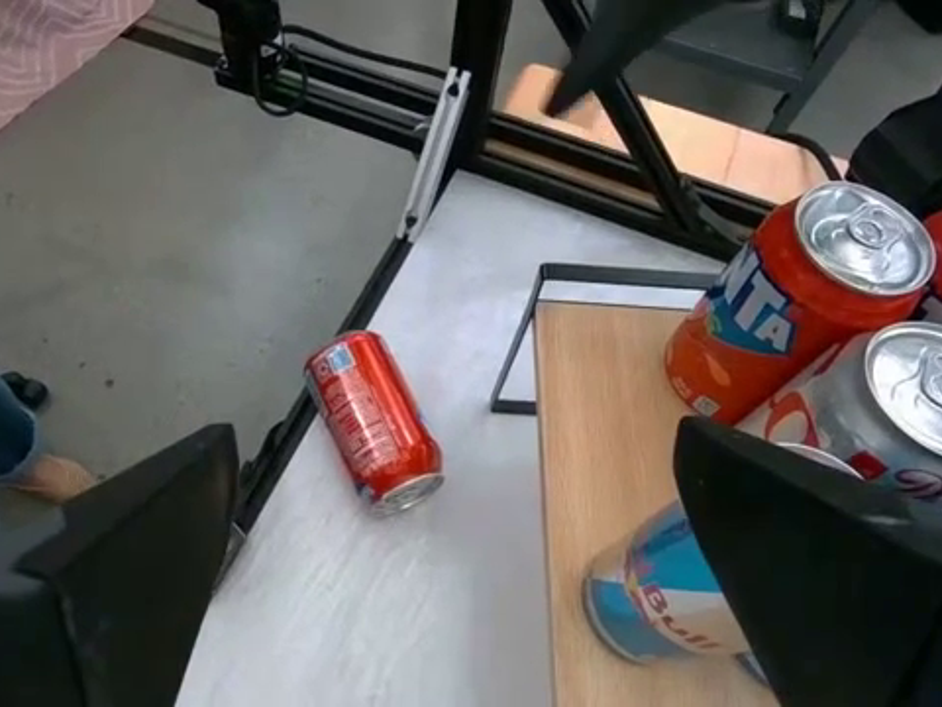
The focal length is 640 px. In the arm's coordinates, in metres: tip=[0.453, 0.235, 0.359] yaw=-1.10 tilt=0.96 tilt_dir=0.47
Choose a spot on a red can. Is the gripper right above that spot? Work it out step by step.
Red can: at (360, 391)
Spot straight below the gripper: (408, 692)
Gap right in the image ≈ -0.034 m
Gap up in the image ≈ 0.173 m
Image right, in the arm's axes = (cos(yaw), sin(yaw)) = (cos(-1.10), sin(-1.10)) = (0.454, -0.891)
Image up, in the arm's axes = (-sin(yaw), cos(yaw)) = (0.891, 0.454)
Move = gap right × image right + gap up × image up = -0.034 × (0.454, -0.891) + 0.173 × (0.891, 0.454) = (0.139, 0.109) m
Goal = tip + move = (0.453, 0.235) + (0.139, 0.109) = (0.592, 0.344) m
Distance to move = √(0.139² + 0.109²) = 0.177 m
Lined up (within 0.02 m)? 0.177 ≥ 0.02, so no
